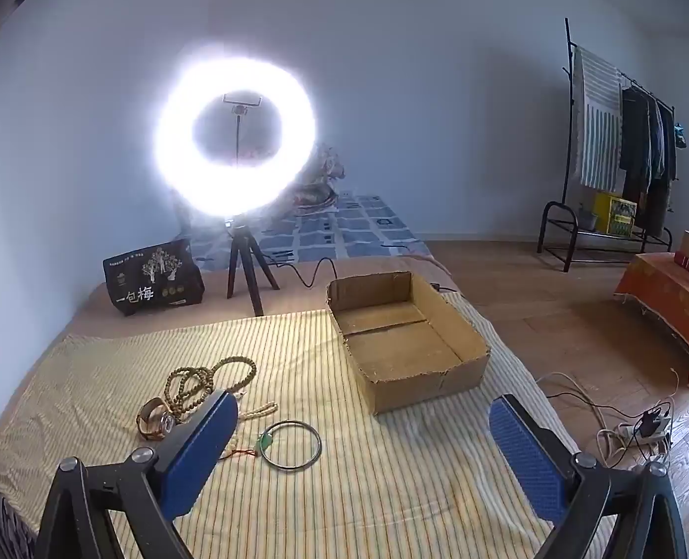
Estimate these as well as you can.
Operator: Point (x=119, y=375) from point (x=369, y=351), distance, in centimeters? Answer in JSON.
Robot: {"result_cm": 43.3}
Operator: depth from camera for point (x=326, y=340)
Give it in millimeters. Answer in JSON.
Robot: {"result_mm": 488}
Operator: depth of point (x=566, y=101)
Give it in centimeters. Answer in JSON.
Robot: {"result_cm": 150.4}
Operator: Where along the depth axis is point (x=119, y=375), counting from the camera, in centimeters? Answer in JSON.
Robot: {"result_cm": 40.1}
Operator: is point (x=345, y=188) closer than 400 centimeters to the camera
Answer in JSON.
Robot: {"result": true}
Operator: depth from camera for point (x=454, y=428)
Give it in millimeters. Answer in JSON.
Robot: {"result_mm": 315}
